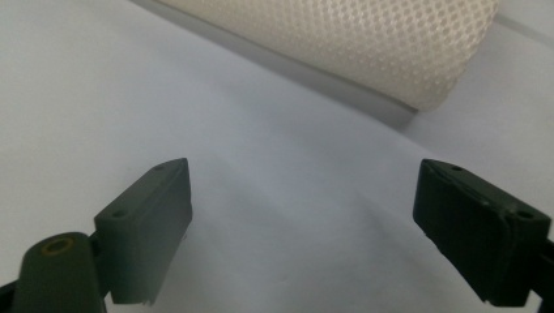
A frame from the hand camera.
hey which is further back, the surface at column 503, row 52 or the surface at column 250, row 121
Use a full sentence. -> Of the pair the surface at column 503, row 52 and the surface at column 250, row 121, the one farther out is the surface at column 503, row 52.
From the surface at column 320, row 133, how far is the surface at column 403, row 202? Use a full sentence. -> The surface at column 320, row 133 and the surface at column 403, row 202 are 47 mm apart.
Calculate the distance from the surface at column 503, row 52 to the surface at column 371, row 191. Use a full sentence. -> A string stretched from the surface at column 503, row 52 to the surface at column 371, row 191 would measure 128 mm.
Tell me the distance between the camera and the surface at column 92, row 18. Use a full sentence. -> The z-distance from the camera to the surface at column 92, row 18 is 155 mm.
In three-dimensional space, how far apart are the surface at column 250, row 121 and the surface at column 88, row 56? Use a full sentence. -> distance from the surface at column 250, row 121 to the surface at column 88, row 56 is roughly 91 mm
